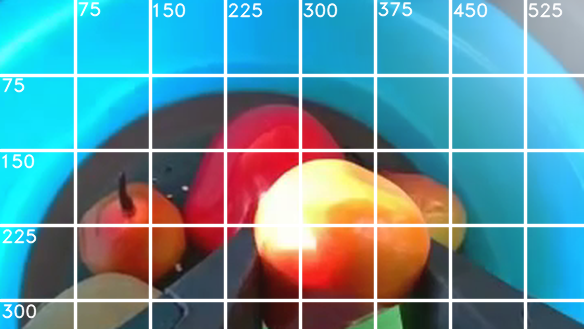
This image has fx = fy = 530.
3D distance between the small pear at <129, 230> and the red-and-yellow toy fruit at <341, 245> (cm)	8
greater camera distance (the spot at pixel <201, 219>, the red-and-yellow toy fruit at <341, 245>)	spot at pixel <201, 219>
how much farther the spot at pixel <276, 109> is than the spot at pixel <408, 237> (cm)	9
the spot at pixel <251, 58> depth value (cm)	17
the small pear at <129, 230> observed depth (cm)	15
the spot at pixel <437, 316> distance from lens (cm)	8
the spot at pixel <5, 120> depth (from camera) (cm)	13
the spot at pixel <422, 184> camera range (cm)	16
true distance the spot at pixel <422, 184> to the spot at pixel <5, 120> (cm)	12
